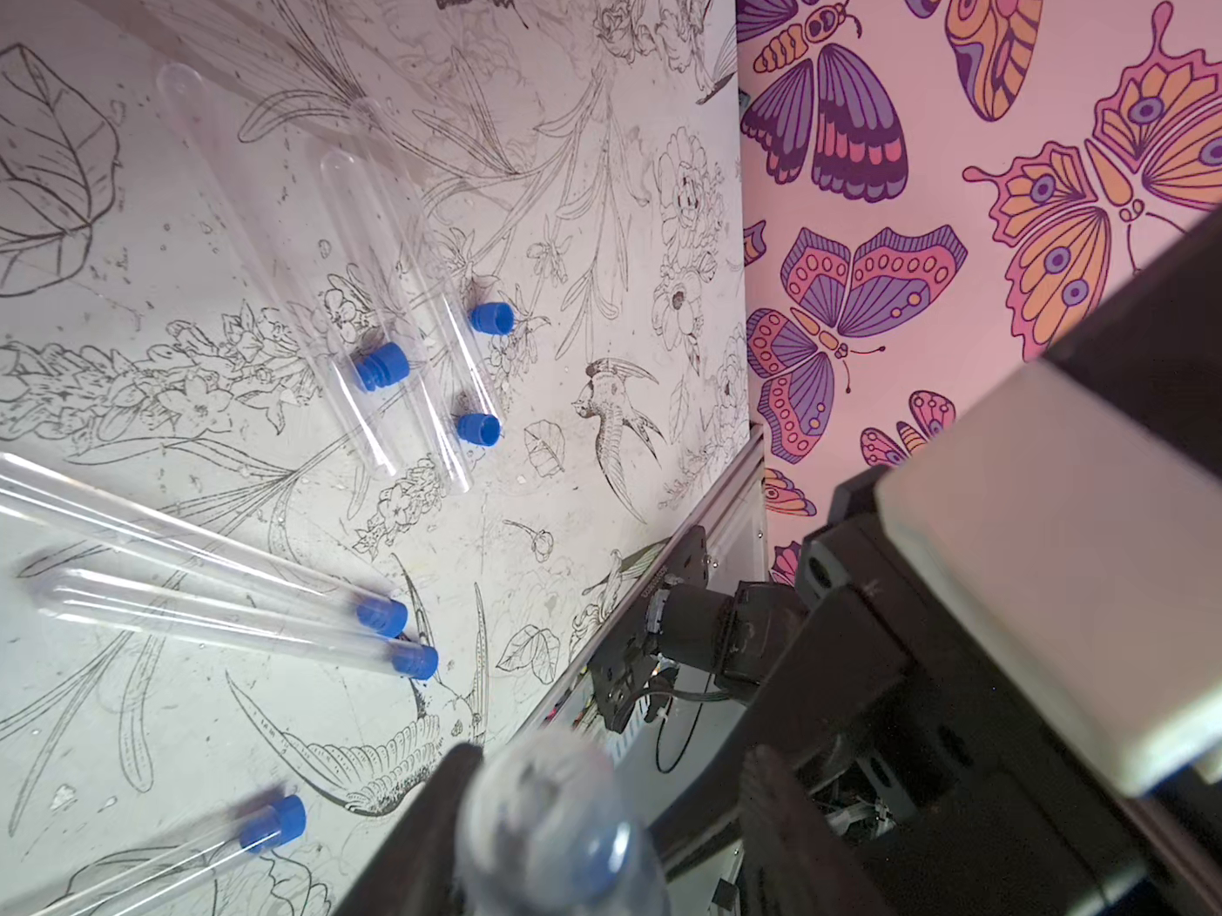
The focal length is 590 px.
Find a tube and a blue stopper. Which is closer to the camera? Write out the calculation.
Tube: pixel (87, 597), depth ≈ 17.9 cm
Blue stopper: pixel (494, 314), depth ≈ 29.5 cm
Compare the depths: 17.9 < 29.5
Closer: tube
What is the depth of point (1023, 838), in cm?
9.7
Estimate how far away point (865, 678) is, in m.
0.117
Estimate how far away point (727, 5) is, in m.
0.540
